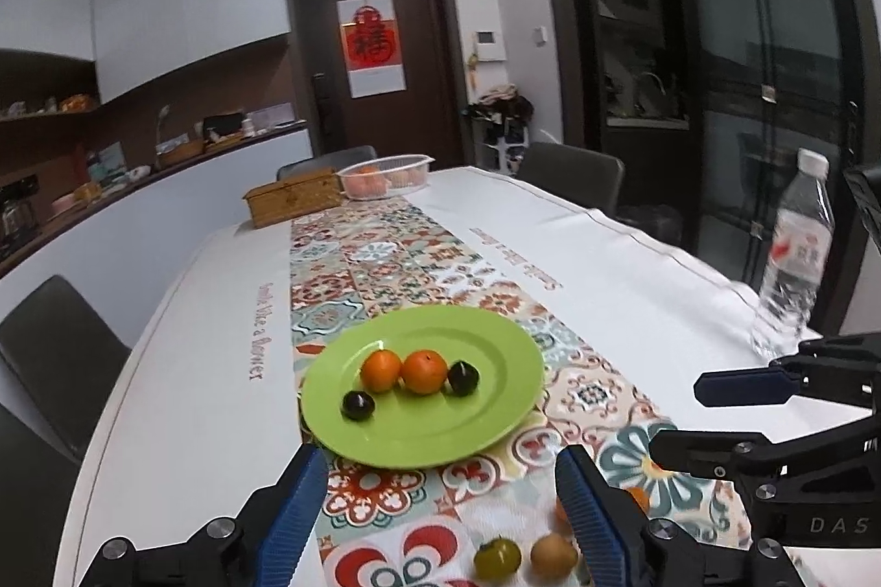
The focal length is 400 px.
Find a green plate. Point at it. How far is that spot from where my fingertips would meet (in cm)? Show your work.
Where the fingertips would meet: at (440, 450), depth ~ 13.1 cm
Green plate: at (411, 431), depth ~ 31.5 cm
Ahead = object depth - fingertip depth = 31.5 - 13.1 = 18.4 cm
Right of the fingertips ~ -2.4 cm
Down from the fingertips ~ 3.3 cm
Straight-line distance = sqrt(ahead**2 + right**2 + down**2) = sqrt(18.4**2 + (-2.4)**2 + 3.3**2) = 18.8 cm
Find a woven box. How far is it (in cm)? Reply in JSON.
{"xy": [292, 197], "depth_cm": 94.4}
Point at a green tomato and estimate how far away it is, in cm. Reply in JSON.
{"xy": [498, 557], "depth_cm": 20.3}
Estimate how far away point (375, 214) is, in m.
0.861
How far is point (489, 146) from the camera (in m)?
2.097
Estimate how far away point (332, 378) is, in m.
0.366
